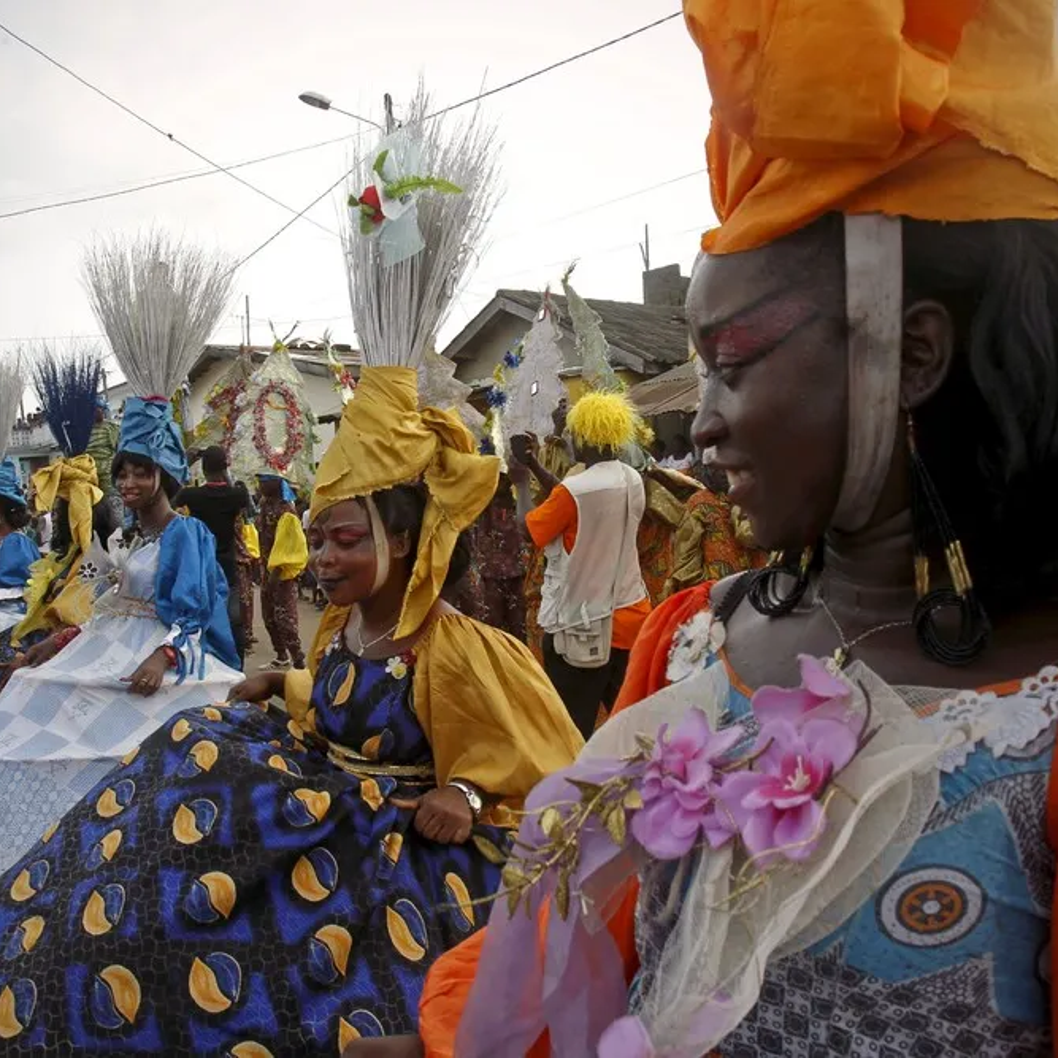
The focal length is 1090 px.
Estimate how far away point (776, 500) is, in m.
0.659
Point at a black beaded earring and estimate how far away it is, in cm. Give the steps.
Position in the image: (954, 559)
Endpoints: (906, 416), (960, 663)
Size in pixels = sqrt((960 - 906)^2 + (663 - 416)^2) = 253 px
Actual size: about 14.7 cm
Depth = focal length * actual size / size in pixels = 1090 * 14.7 / 253 = 63.3 cm
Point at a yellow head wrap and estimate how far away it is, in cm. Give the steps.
Position in the image: (406, 459)
Endpoints: (368, 367), (441, 589)
Size in pixels = sqrt((441 - 368)^2 + (589 - 367)^2) = 234 px
Actual size: about 30.6 cm
Depth = focal length * actual size / size in pixels = 1090 * 30.6 / 234 = 142.5 cm
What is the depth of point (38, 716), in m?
1.884
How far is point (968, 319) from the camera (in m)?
0.621
